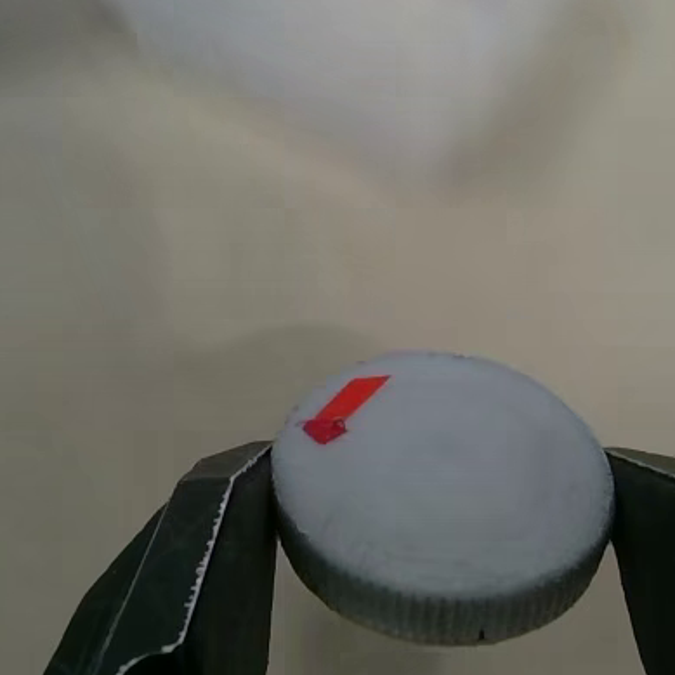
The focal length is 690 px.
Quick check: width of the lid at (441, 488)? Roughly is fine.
4 centimetres

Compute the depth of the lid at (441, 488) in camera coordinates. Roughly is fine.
9 centimetres

